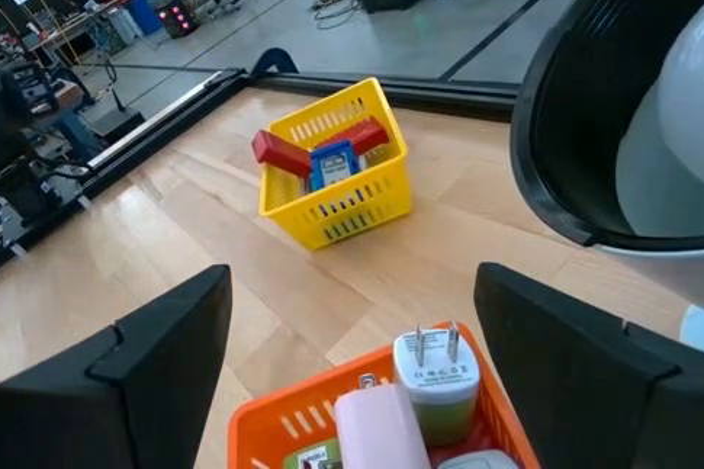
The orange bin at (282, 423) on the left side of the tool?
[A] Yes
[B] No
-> [A] Yes
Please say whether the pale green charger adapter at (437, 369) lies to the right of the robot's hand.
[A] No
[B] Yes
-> [B] Yes
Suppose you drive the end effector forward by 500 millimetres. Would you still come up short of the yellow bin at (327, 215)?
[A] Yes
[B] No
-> [B] No
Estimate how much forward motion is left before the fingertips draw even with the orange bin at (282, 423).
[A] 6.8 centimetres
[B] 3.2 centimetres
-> [A] 6.8 centimetres
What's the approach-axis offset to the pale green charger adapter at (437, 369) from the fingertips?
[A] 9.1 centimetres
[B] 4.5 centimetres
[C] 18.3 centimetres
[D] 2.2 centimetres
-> [B] 4.5 centimetres
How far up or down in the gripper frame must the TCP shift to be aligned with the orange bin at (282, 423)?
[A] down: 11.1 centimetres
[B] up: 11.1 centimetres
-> [A] down: 11.1 centimetres
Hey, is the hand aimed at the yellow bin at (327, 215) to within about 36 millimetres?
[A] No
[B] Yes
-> [A] No
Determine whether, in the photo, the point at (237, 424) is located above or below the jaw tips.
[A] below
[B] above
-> [A] below
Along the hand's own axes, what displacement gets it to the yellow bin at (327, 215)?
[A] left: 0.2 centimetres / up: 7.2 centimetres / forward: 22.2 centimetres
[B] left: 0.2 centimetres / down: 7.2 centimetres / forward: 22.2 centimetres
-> [B] left: 0.2 centimetres / down: 7.2 centimetres / forward: 22.2 centimetres
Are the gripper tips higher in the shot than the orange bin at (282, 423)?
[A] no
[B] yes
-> [B] yes
